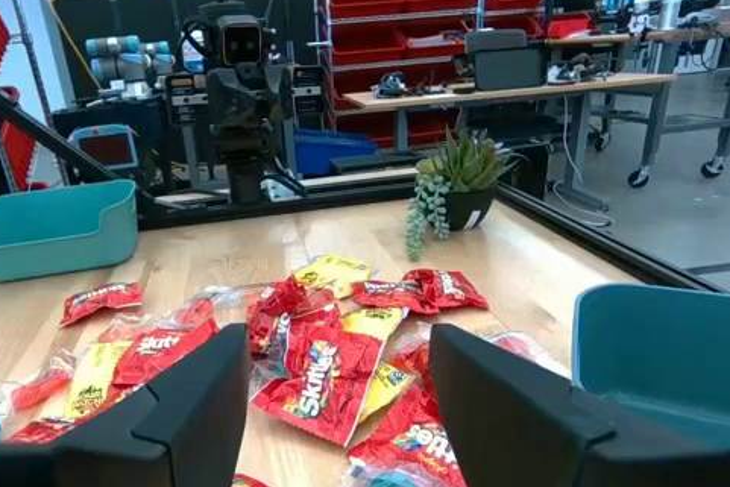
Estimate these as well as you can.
How far must I translate sideways so my jaws align with the blue bin at (676,348)?
Answer: 21.8 cm right
What is the depth gap between the gripper fingertips and the red candy packet at (113,296), along the approach direction only?
Answer: around 36.6 cm
distance from fingertips to the yellow packet at (99,360)?
Answer: around 33.2 cm
Sideways move to line up with the red candy packet at (113,296), please.
Answer: 20.1 cm left
The blue bin at (676,348) relative to the end effector axis, up/down, as seen from the wrist camera?
Answer: 9.9 cm down
